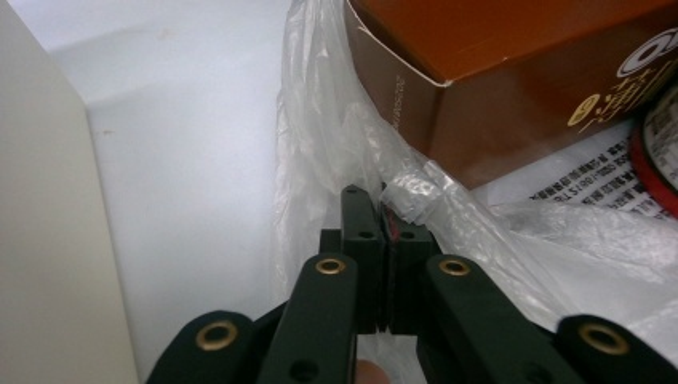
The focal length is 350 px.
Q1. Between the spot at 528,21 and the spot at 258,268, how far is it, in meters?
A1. 0.100 m.

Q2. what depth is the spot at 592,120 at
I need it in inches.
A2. 4.5 in.

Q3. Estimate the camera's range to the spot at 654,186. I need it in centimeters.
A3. 11.2 cm.

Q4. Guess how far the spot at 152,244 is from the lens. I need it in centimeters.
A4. 12.1 cm.

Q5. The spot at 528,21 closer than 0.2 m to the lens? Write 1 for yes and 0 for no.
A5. 1

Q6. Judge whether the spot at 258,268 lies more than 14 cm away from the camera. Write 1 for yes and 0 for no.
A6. 0

